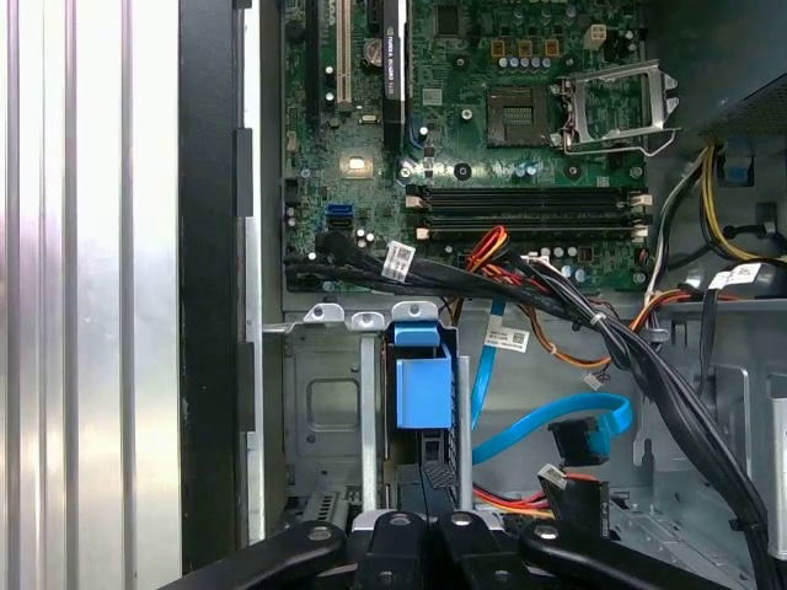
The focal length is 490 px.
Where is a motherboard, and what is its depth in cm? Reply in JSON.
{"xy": [427, 116], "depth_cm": 33.0}
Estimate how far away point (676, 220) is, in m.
0.34
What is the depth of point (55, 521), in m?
0.34
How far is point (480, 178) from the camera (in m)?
0.33
